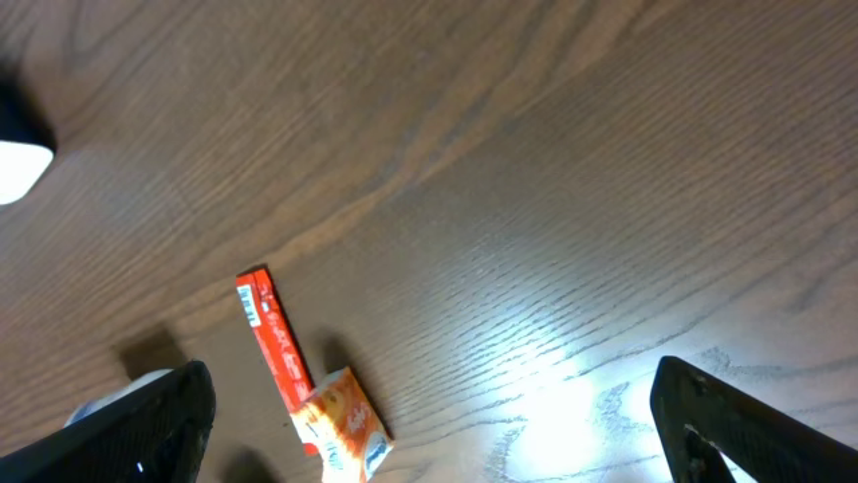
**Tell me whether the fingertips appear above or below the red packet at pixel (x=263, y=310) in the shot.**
Below.

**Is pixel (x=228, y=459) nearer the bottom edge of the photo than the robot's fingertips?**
Yes.

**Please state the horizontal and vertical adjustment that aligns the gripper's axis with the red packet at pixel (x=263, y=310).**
Left: 12.7 centimeters, then down: 11.9 centimeters.

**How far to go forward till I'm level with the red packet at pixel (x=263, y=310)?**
Around 21.1 centimeters.

